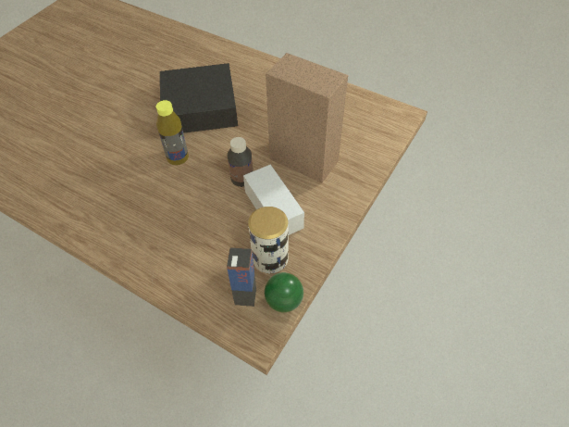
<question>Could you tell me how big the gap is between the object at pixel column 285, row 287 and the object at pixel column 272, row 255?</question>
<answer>roughly 0.9 in</answer>
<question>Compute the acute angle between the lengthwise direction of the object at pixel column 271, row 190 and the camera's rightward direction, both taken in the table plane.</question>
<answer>roughly 62°</answer>
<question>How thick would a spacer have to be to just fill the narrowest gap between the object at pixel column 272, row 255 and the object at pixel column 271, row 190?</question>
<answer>roughly 0.3 in</answer>
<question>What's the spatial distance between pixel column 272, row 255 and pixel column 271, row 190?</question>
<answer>roughly 6.0 in</answer>
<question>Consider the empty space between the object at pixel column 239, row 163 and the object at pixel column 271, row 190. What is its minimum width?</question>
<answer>roughly 0.5 in</answer>
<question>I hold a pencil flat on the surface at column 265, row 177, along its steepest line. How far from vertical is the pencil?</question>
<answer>roughly 90°</answer>
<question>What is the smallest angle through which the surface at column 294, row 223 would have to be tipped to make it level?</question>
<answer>roughly 90°</answer>
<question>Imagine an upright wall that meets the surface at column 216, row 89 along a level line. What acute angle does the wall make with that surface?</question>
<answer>roughly 90°</answer>
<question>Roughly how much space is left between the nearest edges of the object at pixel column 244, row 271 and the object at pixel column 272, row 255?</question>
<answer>roughly 1.3 in</answer>
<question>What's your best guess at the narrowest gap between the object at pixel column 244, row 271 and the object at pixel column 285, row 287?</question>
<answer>roughly 0.7 in</answer>
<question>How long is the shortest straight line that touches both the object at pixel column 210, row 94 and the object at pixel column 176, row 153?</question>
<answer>roughly 1.8 in</answer>
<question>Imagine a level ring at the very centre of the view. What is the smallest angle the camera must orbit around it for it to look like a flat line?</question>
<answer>roughly 54°</answer>
